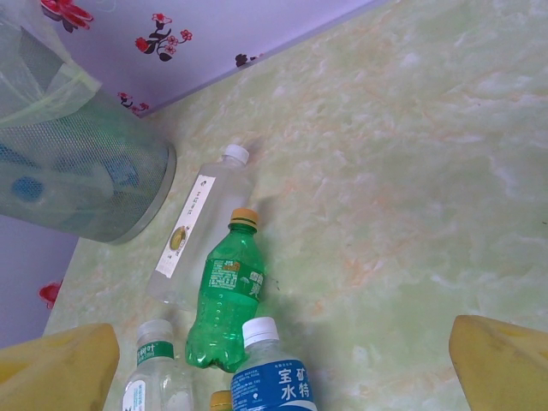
**Suppose the white-labelled bottle at (158, 385) stays put and the yellow cap at (242, 216) is blown toward it. Would the yellow cap at (242, 216) drift to the right in the photo?**
No

**Which direction, left or right, is a sideways-moving arm going if it passes over the yellow cap at (242, 216) before the white-labelled bottle at (158, 385)?**
Left

